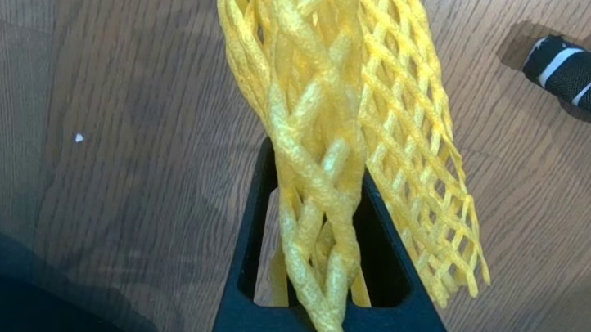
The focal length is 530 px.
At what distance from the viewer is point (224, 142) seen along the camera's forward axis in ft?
1.444

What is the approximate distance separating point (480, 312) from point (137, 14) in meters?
0.419

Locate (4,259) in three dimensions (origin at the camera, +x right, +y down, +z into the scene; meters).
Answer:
(-0.287, 0.092, 0.497)

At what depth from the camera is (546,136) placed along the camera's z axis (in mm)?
440

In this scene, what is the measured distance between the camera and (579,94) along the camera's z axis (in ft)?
1.102

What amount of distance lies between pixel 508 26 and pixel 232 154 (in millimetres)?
237

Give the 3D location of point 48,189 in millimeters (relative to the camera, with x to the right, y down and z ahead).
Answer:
(-224, 21, 460)

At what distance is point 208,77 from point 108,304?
0.877ft

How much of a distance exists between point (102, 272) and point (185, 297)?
84mm

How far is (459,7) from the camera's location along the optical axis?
1.285 ft

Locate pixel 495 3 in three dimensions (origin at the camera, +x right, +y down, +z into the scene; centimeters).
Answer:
(14.5, -11.9, 39.0)

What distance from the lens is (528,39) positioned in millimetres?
402

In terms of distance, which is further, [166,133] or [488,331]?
[488,331]

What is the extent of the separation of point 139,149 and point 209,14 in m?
0.133

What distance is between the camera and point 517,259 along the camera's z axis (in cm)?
49.7

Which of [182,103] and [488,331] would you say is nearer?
[182,103]

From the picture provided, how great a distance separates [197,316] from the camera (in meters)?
0.528

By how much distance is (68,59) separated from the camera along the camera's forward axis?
1.329ft

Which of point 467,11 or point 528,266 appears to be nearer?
point 467,11

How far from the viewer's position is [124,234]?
48.2cm

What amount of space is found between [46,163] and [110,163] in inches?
2.29
